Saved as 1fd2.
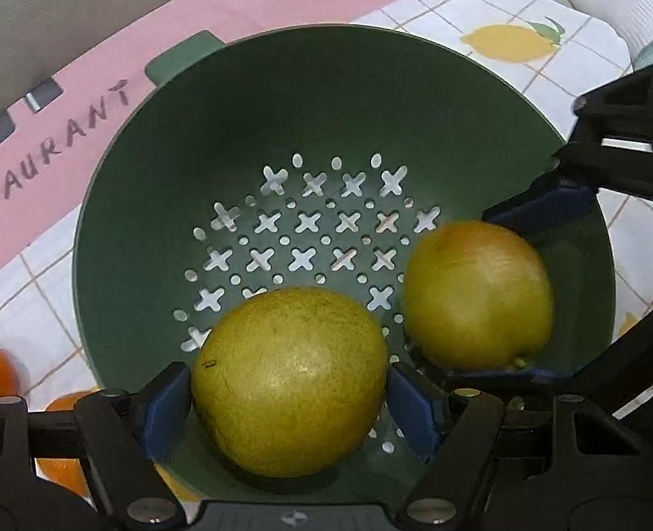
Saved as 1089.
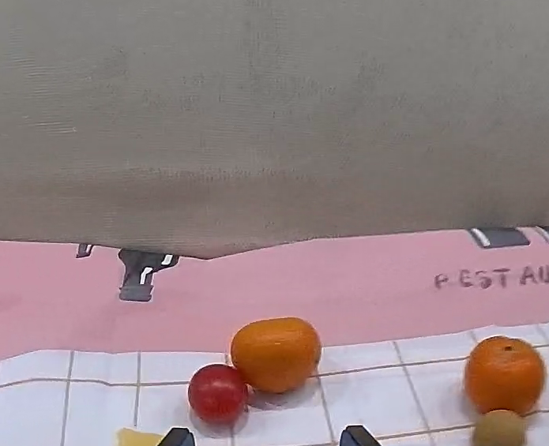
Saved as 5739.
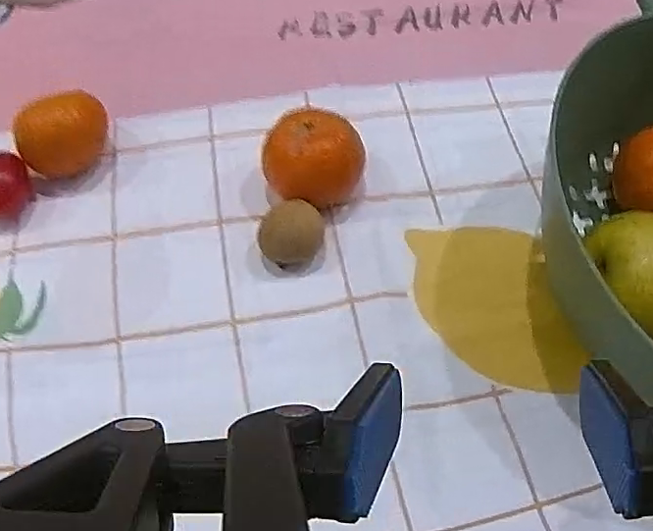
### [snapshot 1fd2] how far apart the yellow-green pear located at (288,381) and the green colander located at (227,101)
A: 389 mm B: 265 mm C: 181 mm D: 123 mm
D

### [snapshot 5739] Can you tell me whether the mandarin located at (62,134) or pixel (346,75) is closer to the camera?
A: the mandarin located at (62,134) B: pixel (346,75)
A

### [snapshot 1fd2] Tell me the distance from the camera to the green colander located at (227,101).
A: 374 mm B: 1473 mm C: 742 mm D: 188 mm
D

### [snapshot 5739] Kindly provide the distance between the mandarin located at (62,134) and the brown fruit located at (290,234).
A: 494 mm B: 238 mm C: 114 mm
C

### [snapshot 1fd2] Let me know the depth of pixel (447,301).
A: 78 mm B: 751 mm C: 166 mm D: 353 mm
C

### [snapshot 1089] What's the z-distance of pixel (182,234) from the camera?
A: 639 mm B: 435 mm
B

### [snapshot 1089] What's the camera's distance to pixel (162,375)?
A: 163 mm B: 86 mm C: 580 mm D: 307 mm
D

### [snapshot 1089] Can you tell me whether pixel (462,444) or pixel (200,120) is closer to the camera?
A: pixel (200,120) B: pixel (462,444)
B

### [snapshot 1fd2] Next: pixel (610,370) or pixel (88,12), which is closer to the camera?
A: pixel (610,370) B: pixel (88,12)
A

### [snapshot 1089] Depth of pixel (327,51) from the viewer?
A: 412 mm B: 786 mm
A

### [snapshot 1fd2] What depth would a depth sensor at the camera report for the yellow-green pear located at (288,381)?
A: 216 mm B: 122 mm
B

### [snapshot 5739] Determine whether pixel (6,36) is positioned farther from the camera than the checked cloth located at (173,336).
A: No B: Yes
B

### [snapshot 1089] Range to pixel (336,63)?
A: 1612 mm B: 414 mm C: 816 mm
B

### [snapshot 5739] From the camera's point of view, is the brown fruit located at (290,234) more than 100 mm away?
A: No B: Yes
B

